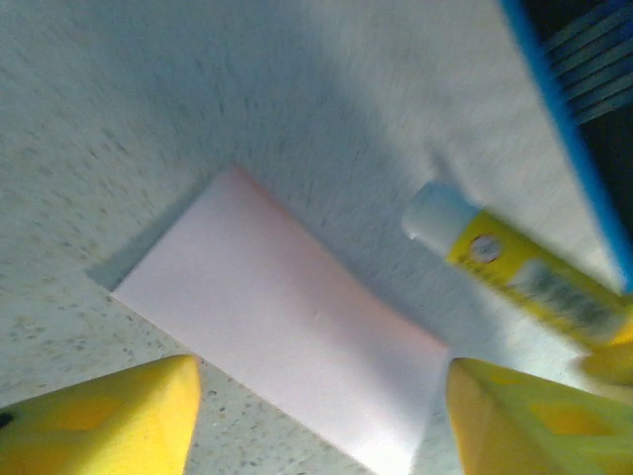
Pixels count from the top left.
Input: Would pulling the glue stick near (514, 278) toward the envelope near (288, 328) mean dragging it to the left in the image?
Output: Yes
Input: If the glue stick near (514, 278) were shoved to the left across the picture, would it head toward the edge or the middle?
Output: The middle
